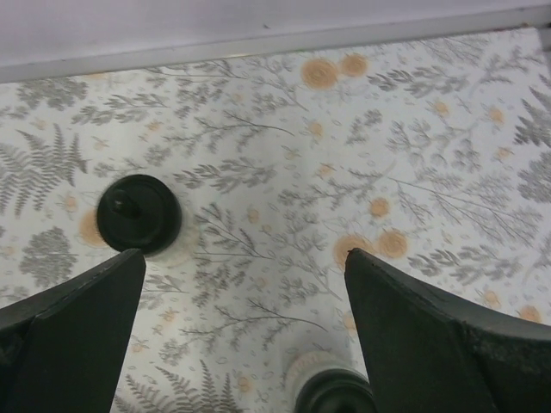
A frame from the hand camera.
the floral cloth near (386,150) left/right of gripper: Right.
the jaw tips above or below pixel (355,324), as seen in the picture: Above.
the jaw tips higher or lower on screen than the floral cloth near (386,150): Lower.
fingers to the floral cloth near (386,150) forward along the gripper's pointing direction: 0.220 m.
